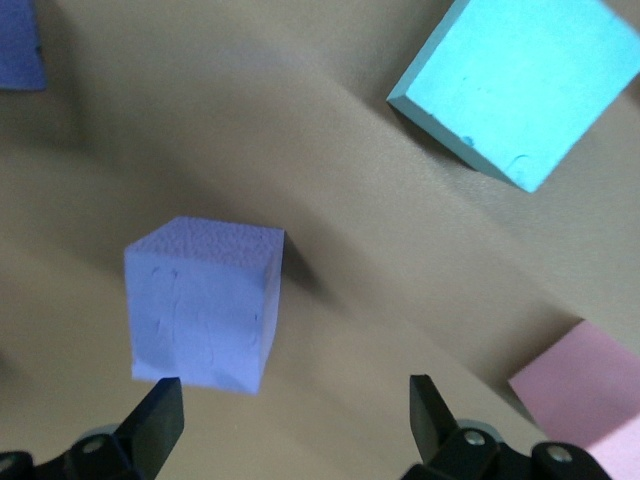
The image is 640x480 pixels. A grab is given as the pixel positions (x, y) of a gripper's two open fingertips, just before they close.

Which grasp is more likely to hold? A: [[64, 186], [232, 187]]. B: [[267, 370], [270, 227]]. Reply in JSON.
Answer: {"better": "B", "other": "misses"}

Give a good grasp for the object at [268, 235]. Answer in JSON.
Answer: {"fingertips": [[125, 236], [305, 258]]}

